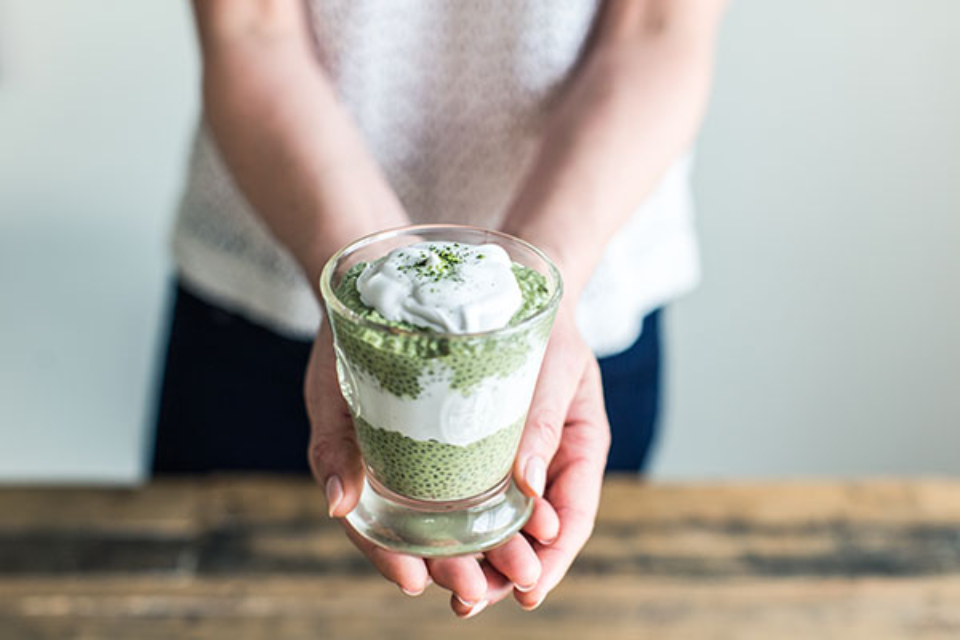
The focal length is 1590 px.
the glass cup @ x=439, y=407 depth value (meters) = 0.561
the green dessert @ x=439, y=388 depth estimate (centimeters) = 55.3
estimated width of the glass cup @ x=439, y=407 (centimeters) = 6.4
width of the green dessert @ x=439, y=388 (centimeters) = 6.8
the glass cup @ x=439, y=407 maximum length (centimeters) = 12.0
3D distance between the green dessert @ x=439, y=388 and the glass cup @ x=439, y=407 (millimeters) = 11
